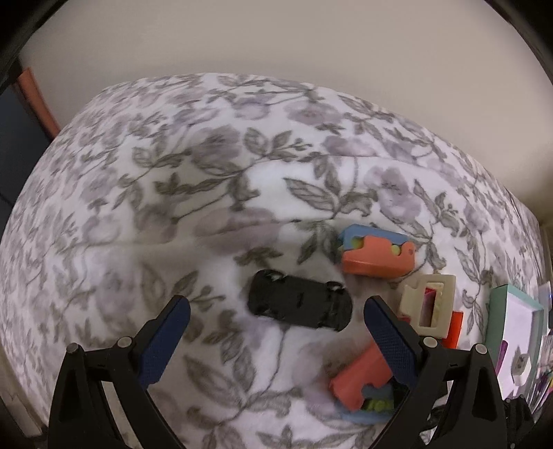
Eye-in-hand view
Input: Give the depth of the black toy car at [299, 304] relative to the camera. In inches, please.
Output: About 5.4in.
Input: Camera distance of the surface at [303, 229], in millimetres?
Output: Around 182mm.
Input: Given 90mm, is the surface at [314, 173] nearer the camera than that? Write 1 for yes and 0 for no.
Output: 0
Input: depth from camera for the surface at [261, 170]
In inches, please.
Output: I'd estimate 8.2in.
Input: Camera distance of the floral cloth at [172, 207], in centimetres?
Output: About 19.0cm from the camera.
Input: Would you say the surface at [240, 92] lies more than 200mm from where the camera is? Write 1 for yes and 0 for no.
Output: 1
